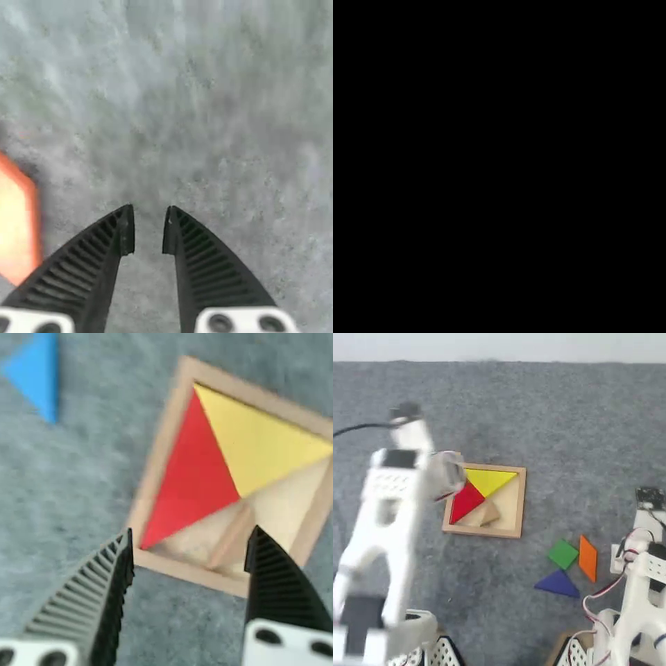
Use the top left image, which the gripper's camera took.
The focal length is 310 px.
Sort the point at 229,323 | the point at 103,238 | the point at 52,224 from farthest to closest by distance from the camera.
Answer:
1. the point at 52,224
2. the point at 103,238
3. the point at 229,323

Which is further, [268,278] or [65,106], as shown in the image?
[268,278]

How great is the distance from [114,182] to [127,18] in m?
0.060

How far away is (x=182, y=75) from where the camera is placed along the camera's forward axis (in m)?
0.117

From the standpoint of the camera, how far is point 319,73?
4.71 inches

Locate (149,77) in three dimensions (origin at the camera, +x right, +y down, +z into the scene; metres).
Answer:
(-0.006, -0.033, 0.116)

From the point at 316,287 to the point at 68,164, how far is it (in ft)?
0.391

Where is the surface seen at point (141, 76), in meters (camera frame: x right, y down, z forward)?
(-0.009, -0.034, 0.116)

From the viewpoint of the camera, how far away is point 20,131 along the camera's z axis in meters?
0.118

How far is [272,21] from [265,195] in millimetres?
66

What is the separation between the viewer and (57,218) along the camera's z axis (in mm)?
126

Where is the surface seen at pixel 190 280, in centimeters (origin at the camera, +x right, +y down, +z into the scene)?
(0.7, 3.2, 8.7)

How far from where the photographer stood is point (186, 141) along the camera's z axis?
0.401 ft

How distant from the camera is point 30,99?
0.115 metres

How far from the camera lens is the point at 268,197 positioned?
12.9 centimetres

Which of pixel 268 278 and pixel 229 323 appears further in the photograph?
pixel 268 278

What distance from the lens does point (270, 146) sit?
125 mm

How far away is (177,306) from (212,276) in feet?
0.193

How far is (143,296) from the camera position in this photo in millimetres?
136

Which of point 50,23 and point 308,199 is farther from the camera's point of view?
point 308,199

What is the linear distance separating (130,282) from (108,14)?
106 mm

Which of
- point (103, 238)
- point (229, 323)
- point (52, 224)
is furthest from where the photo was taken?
point (52, 224)

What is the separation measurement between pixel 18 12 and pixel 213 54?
70 millimetres
